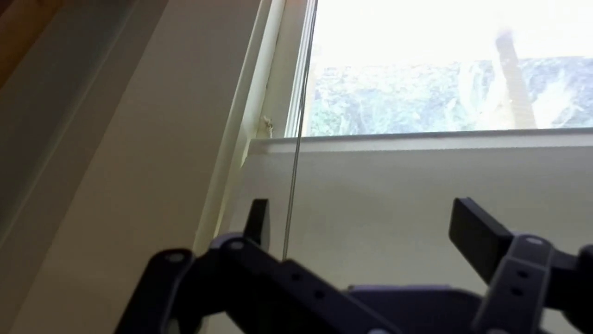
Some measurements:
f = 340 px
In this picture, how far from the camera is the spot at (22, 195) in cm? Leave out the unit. 38
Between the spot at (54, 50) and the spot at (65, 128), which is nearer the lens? spot at (65, 128)
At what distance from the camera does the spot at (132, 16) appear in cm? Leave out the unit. 53
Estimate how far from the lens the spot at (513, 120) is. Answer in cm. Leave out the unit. 42
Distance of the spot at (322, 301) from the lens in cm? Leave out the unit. 8
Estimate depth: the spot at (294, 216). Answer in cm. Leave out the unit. 31
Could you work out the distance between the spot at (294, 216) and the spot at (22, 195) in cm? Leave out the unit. 31
